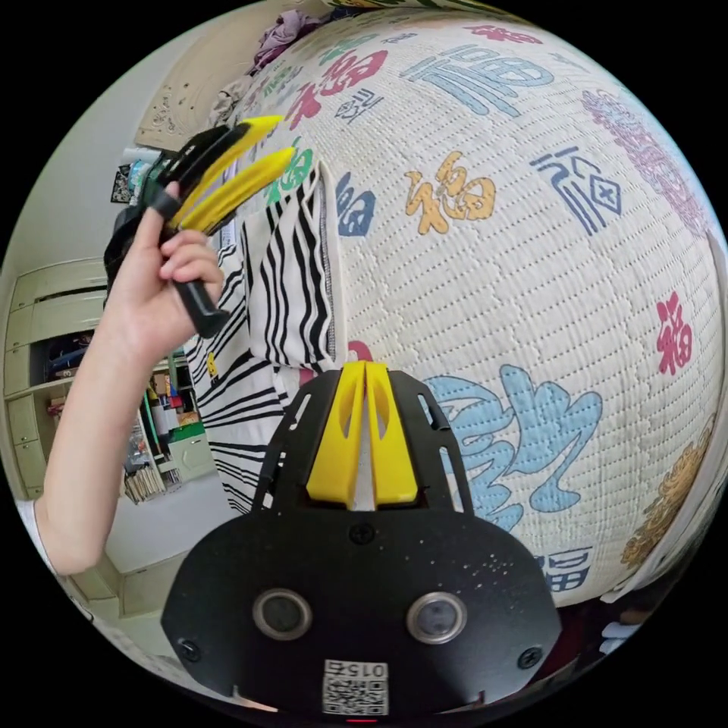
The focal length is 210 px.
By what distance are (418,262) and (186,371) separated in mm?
2284

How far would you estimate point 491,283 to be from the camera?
105mm

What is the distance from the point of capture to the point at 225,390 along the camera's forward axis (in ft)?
1.188

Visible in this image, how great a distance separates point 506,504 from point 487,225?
0.191 metres

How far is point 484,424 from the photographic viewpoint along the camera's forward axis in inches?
4.83

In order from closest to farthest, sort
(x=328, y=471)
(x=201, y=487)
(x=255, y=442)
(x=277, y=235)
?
(x=328, y=471) < (x=277, y=235) < (x=255, y=442) < (x=201, y=487)

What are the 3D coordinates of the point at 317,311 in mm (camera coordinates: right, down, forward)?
(-41, -52, 187)

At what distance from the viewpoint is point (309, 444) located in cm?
7.2

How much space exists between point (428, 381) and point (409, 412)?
0.201 ft

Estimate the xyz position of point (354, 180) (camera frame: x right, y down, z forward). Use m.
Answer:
(-0.007, -0.163, 0.143)

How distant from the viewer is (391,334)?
150 millimetres

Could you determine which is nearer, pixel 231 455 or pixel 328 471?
pixel 328 471

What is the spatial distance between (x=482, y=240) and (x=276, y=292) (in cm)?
20.9

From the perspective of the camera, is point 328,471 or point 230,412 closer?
point 328,471

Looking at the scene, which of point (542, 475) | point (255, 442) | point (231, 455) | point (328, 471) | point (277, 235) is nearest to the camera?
point (328, 471)

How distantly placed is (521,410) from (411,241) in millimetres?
130

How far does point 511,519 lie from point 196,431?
7.962 ft

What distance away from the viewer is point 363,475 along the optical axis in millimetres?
190

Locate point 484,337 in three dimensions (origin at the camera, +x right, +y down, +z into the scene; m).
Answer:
(0.072, -0.018, 0.114)

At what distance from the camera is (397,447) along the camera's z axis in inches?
2.82

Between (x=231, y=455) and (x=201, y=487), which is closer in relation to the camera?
(x=231, y=455)

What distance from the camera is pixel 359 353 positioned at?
0.170m

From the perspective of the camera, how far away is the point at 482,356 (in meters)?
0.116
